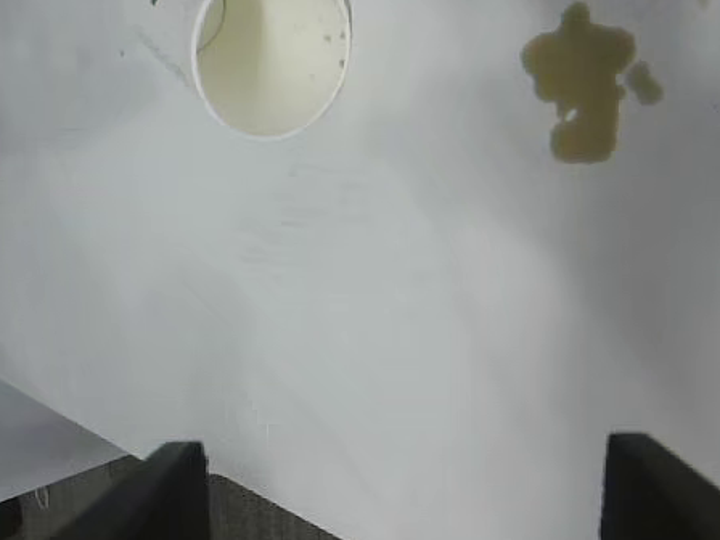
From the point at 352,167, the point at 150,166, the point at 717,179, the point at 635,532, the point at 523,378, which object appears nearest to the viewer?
the point at 635,532

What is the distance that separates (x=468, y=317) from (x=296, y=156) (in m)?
0.139

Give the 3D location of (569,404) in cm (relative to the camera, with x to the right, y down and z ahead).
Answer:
(9.2, 5.9, 35.6)

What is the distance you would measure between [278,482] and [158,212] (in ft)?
0.649

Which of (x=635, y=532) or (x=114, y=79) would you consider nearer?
(x=635, y=532)

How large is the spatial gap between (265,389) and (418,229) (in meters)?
0.166

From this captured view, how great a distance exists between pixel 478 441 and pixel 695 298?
0.132 meters

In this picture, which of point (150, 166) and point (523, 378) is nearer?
point (523, 378)

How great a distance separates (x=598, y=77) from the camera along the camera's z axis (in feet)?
1.063

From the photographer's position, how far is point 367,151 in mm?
419

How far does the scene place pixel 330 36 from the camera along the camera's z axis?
1.394 ft

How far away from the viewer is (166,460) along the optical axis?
0.110m

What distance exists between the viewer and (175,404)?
1.912ft

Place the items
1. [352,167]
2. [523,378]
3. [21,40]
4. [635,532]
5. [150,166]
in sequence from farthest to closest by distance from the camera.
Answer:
1. [21,40]
2. [150,166]
3. [352,167]
4. [523,378]
5. [635,532]

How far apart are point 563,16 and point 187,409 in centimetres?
37.0

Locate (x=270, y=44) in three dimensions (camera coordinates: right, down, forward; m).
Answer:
(-0.049, -0.124, 0.457)

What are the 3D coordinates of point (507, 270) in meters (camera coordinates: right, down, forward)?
(0.066, 0.000, 0.369)

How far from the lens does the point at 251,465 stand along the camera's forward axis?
0.529 m

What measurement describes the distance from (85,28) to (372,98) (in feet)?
0.920

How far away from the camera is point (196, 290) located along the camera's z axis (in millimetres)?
544

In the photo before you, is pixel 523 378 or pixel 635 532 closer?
pixel 635 532

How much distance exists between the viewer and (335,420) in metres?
0.466

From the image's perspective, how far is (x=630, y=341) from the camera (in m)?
0.331
